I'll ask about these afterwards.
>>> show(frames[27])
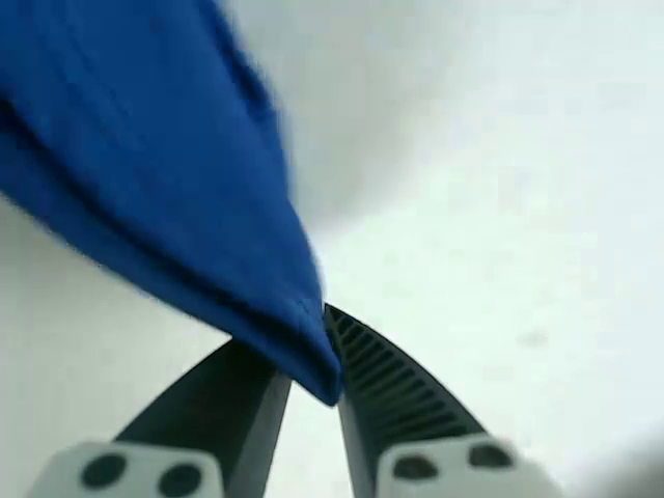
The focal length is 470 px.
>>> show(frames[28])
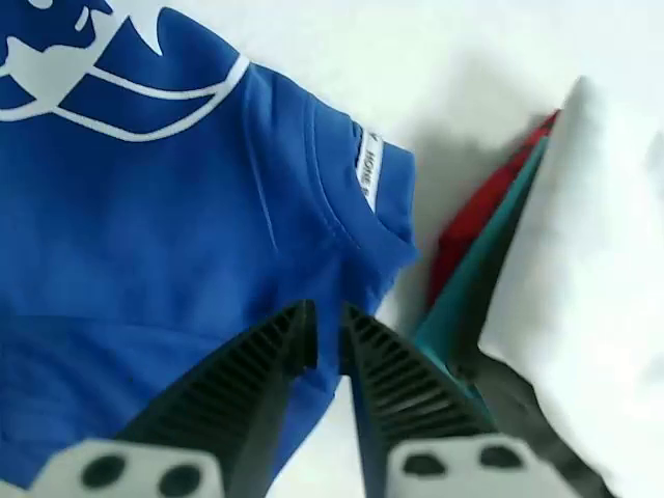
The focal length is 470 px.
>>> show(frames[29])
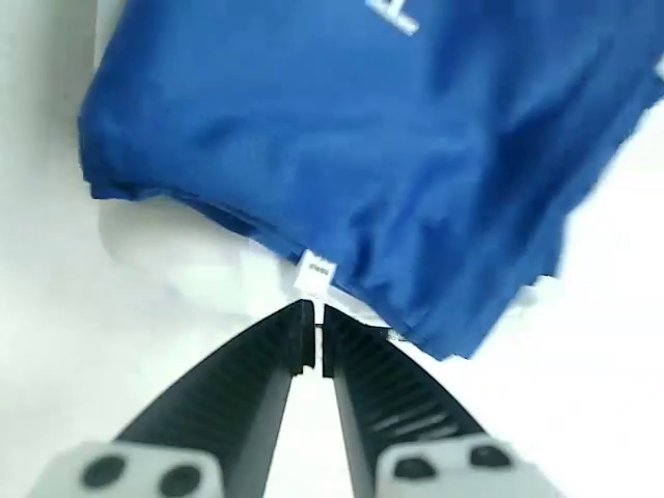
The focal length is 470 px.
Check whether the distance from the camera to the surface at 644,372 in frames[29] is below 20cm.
no
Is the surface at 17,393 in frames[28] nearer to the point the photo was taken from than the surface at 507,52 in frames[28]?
yes
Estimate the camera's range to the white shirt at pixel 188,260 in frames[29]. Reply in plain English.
The z-distance from the camera to the white shirt at pixel 188,260 in frames[29] is 21.9cm.
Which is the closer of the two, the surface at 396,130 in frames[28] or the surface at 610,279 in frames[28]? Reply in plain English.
The surface at 396,130 in frames[28] and the surface at 610,279 in frames[28] differ in depth, and the closer of them is the surface at 610,279 in frames[28].
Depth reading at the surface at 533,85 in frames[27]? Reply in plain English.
The surface at 533,85 in frames[27] is at a depth of 13.7cm.
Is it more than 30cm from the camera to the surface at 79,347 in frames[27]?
no
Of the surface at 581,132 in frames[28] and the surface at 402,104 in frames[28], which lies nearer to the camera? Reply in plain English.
Out of the surface at 581,132 in frames[28] and the surface at 402,104 in frames[28], closest to the camera is the surface at 581,132 in frames[28].
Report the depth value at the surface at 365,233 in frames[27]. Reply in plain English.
The estimated depth of the surface at 365,233 in frames[27] from the camera is 15.2cm.
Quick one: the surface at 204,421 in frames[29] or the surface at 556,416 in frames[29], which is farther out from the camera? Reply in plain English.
As for the surface at 556,416 in frames[29] and the surface at 204,421 in frames[29], the farther away is the surface at 556,416 in frames[29].
